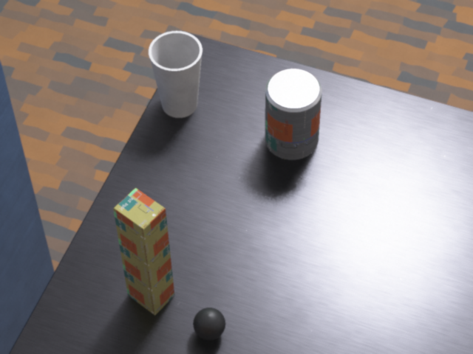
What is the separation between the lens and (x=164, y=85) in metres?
1.64

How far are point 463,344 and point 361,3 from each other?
171.7 cm

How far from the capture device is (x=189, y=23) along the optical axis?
3.04 metres

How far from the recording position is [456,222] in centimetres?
158.5

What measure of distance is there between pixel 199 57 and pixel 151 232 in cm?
32.8

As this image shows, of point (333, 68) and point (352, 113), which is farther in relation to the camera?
point (333, 68)

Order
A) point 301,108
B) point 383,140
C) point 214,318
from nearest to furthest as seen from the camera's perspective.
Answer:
point 214,318 → point 301,108 → point 383,140

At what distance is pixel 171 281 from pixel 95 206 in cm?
18.1

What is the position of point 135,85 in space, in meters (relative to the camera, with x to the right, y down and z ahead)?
(-0.243, -0.220, 2.918)

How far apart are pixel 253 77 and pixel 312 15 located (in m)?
1.35

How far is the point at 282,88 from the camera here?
5.186 feet

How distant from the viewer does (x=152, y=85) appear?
2918 millimetres

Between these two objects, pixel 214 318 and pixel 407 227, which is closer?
pixel 214 318

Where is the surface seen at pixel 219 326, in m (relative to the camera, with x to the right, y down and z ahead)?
(-0.021, 0.181, 1.462)

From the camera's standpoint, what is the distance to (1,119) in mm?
2122

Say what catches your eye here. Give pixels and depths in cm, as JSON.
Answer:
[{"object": "box", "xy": [145, 250], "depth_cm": 139.0}, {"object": "can", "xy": [293, 113], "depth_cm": 156.5}]

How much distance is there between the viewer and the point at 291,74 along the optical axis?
1.59 metres

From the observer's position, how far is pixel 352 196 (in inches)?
63.46
